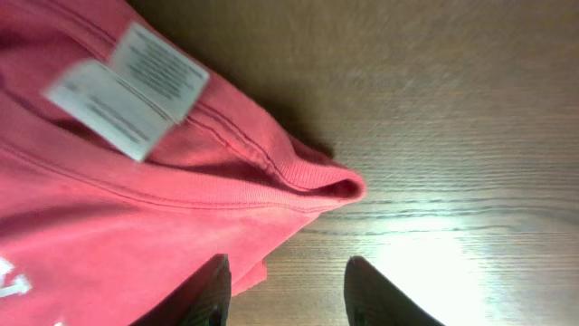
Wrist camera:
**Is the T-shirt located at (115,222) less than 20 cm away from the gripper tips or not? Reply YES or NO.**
YES

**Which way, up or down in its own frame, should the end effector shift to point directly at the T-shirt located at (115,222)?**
down

